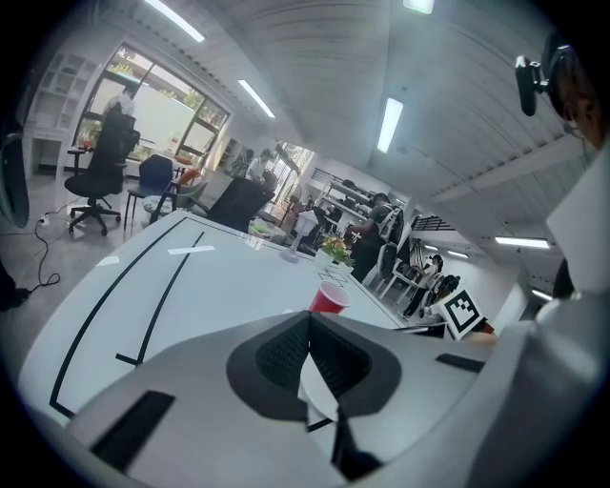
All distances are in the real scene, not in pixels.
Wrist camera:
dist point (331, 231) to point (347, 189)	1106 millimetres.
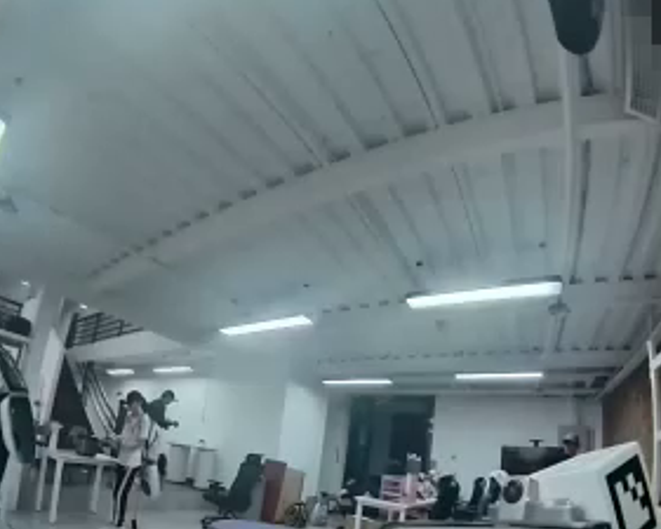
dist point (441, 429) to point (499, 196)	3901 millimetres.
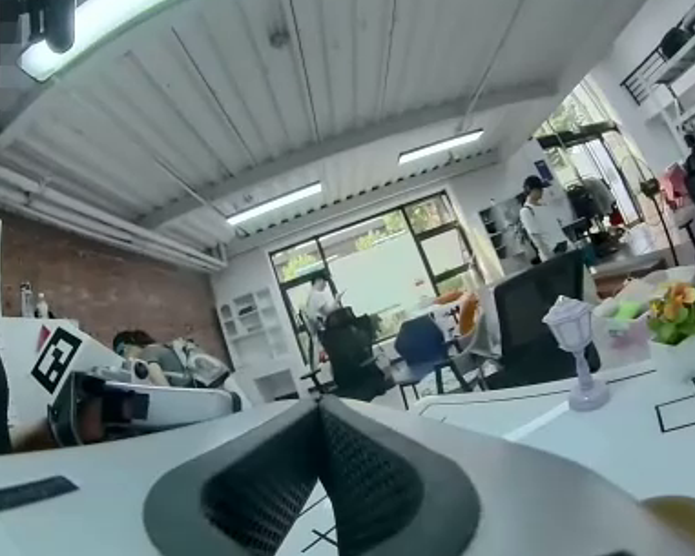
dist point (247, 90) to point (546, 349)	2503 millimetres.
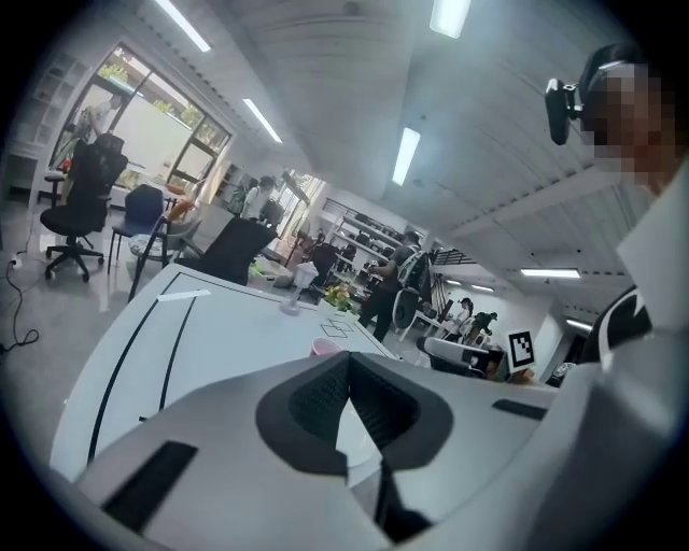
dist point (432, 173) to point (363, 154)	1228 millimetres.
